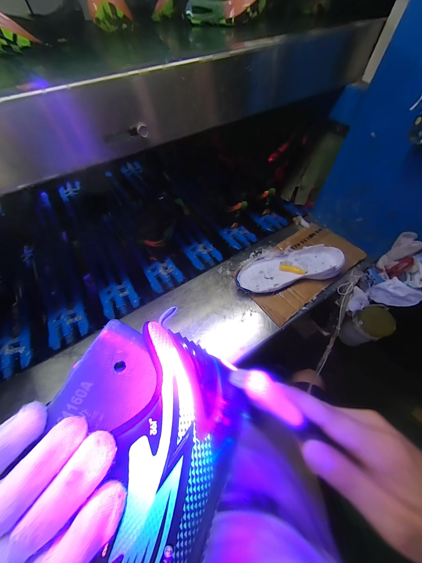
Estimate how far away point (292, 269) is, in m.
0.469
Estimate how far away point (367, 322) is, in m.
0.484
